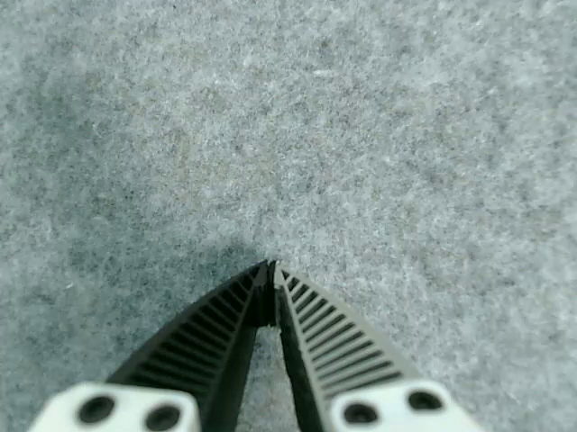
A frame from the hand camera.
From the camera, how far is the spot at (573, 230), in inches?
4.9 inches
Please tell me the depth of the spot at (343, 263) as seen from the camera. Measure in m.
0.134 metres
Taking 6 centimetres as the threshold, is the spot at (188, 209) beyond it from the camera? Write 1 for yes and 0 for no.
1
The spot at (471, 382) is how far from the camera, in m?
0.125 metres
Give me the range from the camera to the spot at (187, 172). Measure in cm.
14.6 centimetres
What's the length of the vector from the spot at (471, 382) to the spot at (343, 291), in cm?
4.7 centimetres
